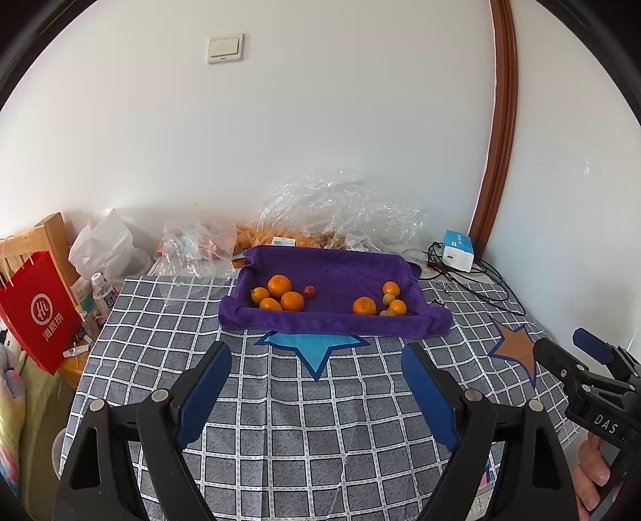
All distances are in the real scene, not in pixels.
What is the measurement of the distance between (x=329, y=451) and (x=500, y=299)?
54.0 centimetres

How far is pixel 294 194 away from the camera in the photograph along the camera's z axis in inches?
22.07

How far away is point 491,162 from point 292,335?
2.509 ft

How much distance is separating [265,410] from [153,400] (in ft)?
0.78

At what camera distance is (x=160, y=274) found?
0.43 m

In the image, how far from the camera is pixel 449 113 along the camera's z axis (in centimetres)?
50.5

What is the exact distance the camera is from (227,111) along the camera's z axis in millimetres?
468

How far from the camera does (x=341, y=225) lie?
607 millimetres

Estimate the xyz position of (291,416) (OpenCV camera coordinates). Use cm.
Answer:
(-3.0, 16.9, 26.9)

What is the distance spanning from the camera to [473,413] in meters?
0.06

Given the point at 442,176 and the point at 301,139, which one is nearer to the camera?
the point at 301,139

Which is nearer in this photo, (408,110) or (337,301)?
(337,301)

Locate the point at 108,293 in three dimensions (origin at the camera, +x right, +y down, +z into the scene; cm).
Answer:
(-47.9, 3.4, 41.7)

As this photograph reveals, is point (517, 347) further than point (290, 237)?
No

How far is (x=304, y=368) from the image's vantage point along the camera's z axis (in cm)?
33.6

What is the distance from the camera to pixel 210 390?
0.09 m

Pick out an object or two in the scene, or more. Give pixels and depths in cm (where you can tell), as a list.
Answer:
- red paper bag (34, 311)
- checked tablecloth (321, 421): 26.8 cm
- purple towel-lined tray (333, 323): 38.1 cm

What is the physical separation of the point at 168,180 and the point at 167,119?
0.566ft
